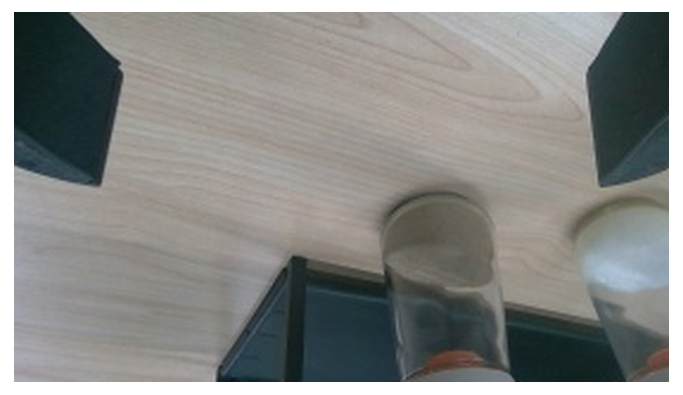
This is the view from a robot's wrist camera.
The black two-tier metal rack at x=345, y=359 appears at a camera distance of 46.7 centimeters.
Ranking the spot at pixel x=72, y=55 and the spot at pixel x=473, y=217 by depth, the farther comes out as the spot at pixel x=473, y=217.
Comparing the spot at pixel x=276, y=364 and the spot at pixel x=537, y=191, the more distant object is the spot at pixel x=276, y=364.
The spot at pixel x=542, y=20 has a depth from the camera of 21.6 centimeters.
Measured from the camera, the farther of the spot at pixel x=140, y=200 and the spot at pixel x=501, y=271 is the spot at pixel x=501, y=271.
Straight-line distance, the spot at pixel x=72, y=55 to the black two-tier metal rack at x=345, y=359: 41.5 centimeters.
